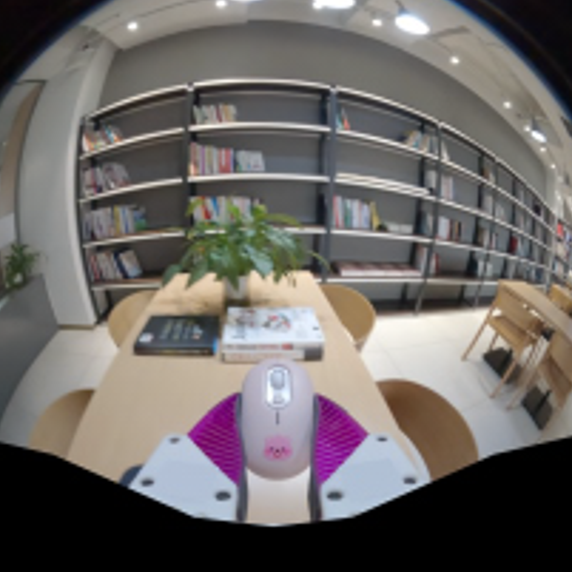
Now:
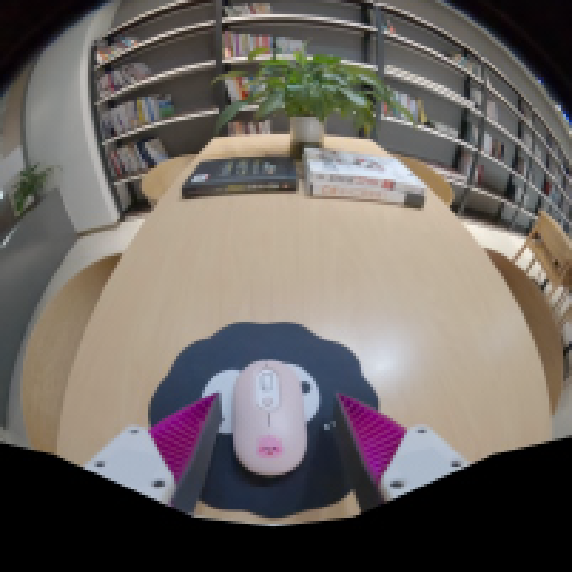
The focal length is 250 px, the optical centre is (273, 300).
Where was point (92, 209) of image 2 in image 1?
[72, 307]
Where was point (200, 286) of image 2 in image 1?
[138, 432]
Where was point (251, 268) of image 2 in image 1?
[169, 425]
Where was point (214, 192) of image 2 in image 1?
[155, 352]
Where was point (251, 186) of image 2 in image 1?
[181, 351]
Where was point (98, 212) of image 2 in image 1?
[77, 311]
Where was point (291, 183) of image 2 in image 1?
[209, 349]
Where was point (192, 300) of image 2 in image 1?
[133, 440]
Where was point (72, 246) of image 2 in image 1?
[54, 335]
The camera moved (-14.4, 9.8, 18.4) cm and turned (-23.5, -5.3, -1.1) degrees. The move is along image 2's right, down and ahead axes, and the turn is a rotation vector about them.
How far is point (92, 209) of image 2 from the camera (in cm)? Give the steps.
Match in image 1: (72, 307)
Lens distortion: too large to triangulate
Estimated depth ≈ 175.1 cm
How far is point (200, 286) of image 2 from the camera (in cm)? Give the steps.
Match in image 1: (138, 432)
Lens distortion: too large to triangulate
Estimated depth ≈ 31.5 cm
